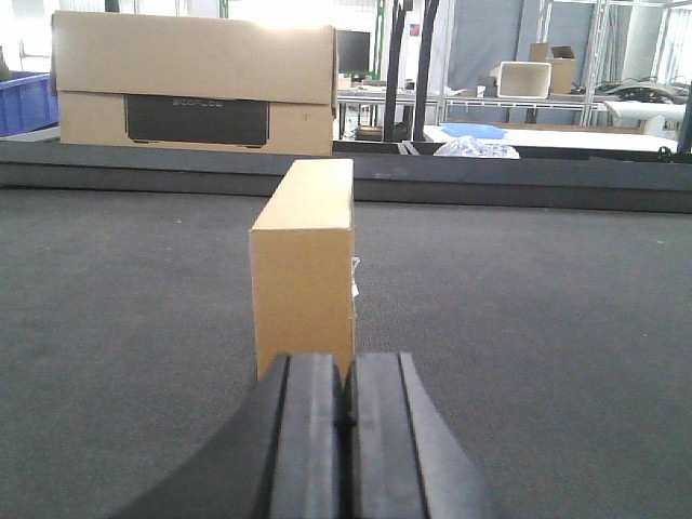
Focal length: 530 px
- farthest of the package at x=304, y=266 and the point at x=359, y=344: point at x=359, y=344
- distance from camera to the point at x=63, y=222 (cm): 78.0
- farther-by the point at x=541, y=233 vs the point at x=624, y=334 (cm): 29.9
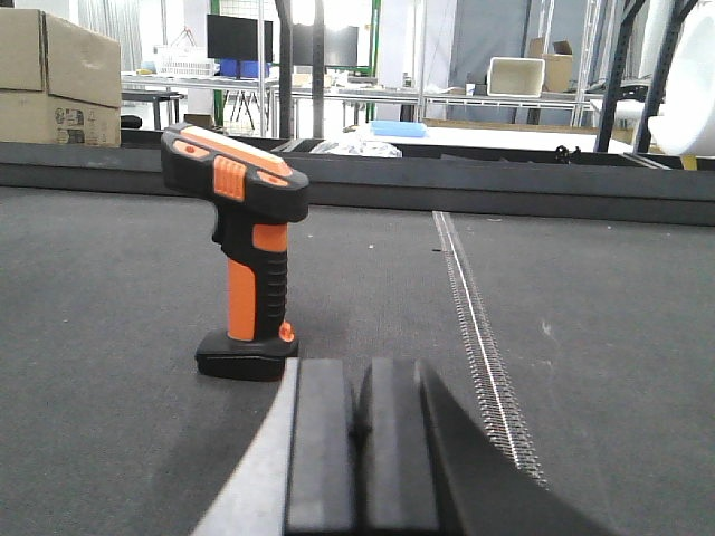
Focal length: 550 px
- farthest of the point at x=74, y=470 and the scanner gun at x=242, y=251: scanner gun at x=242, y=251
- distance from camera to the point at x=340, y=520 (cm): 7.6
- farther-by the point at x=485, y=243 vs the point at x=397, y=405 (cm): 66.1
